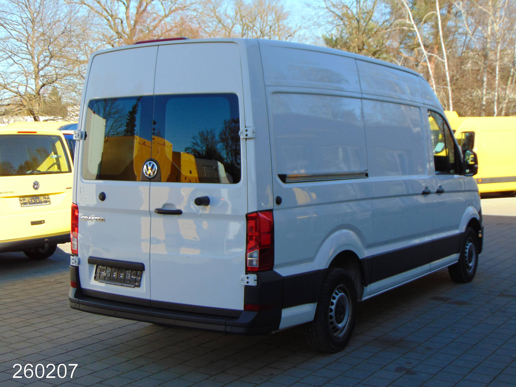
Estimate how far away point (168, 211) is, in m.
5.44
